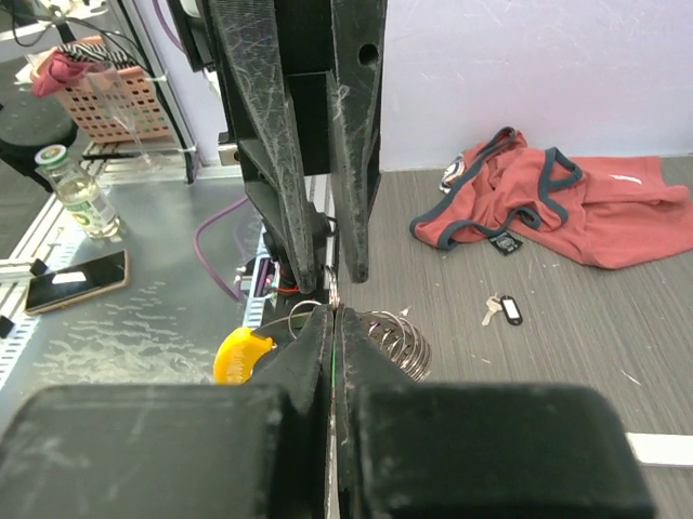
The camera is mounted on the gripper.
longest extent of the bottle near column 82, row 199 = 17.2 cm
the bottle near column 82, row 199 width (real) = 6.4 cm
the red cloth near column 59, row 70 observed depth = 80.3 cm
the bottle near column 82, row 199 depth estimate = 69.9 cm
